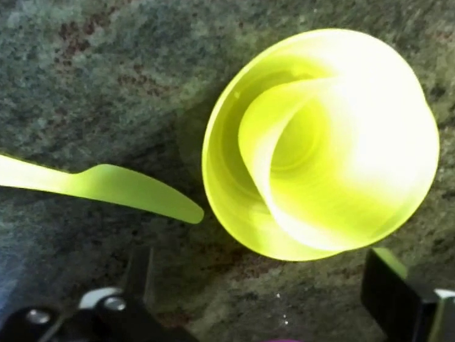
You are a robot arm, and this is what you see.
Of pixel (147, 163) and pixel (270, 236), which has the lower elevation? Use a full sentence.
The one that's lower is pixel (147, 163).
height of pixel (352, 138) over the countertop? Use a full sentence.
Measured up from the countertop, pixel (352, 138) is at 1.7 centimeters.
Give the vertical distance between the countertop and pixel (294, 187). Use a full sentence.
Relative to the countertop, the height of pixel (294, 187) is 2.1 centimeters.
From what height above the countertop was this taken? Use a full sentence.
The lens's height over the countertop is 26.0 centimeters.
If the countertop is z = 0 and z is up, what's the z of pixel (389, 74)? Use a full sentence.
Measured up from the countertop, pixel (389, 74) is at 4.3 centimeters.
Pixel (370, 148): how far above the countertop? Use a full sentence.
Relative to the countertop, the height of pixel (370, 148) is 2.8 centimeters.
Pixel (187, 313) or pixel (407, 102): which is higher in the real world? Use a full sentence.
Of pixel (187, 313) and pixel (407, 102), pixel (407, 102) is higher.
